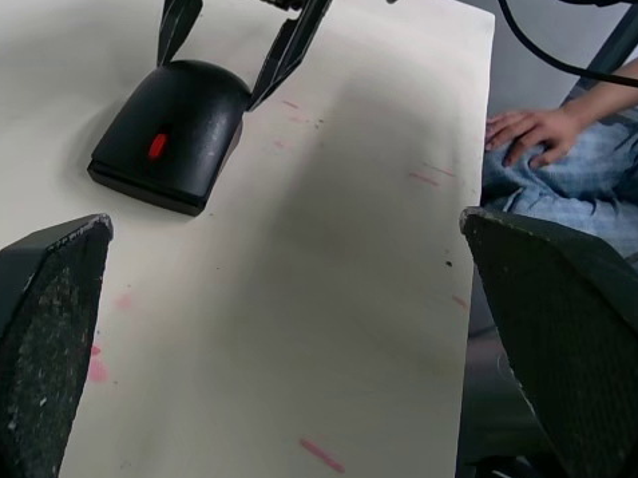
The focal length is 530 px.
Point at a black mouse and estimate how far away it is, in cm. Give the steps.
Pixel: (162, 153)
Opposite edges: (123, 108), (227, 157)
Span in the image = √((227 − 123)² + (157 − 108)²) = 115 px
Actual span ≈ 6.0 cm
Distance = focal length × actual span / span in the image = 530 × 6.0 / 115 = 27.7 cm
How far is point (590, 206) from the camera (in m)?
0.865
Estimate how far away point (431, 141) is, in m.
0.372
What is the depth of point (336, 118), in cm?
36.3
